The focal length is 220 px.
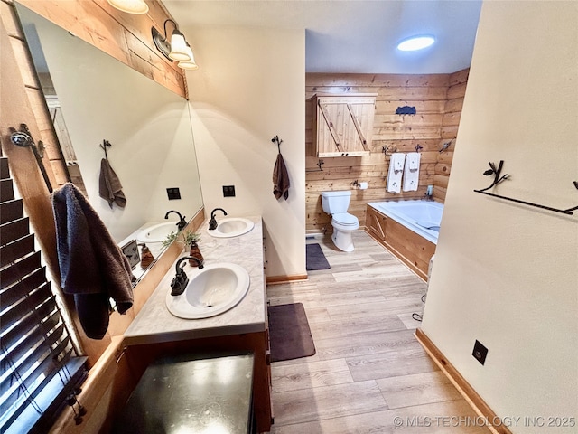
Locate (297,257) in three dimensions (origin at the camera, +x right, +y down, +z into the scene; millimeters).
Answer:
(97, 456, 2531)

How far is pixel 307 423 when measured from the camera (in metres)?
1.28

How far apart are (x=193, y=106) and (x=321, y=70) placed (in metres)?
1.87

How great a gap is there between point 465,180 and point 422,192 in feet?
9.04

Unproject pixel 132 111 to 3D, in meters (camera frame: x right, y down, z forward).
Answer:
(-0.83, -0.56, 1.18)

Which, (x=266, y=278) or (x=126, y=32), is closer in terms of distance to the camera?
(x=126, y=32)

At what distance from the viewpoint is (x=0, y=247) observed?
519 millimetres

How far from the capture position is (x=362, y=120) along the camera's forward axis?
9.71 feet

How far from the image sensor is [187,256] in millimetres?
1373

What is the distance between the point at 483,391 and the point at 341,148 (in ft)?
8.71

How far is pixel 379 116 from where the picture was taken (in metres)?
3.33

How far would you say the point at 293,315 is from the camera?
2.08m

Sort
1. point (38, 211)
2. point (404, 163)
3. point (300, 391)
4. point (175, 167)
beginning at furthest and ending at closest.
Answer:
point (404, 163), point (175, 167), point (300, 391), point (38, 211)

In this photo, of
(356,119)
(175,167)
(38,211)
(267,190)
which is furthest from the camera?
(356,119)

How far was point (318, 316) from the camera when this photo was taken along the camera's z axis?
6.76 feet

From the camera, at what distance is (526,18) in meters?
0.95

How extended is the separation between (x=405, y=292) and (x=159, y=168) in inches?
98.6

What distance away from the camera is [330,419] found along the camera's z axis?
129cm

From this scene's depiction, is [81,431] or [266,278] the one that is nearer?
[81,431]

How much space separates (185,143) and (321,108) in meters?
1.79

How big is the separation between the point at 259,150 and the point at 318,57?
1.35 metres

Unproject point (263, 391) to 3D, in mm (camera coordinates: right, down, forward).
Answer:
(-126, 852, 1092)

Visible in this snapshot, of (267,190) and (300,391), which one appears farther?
(267,190)
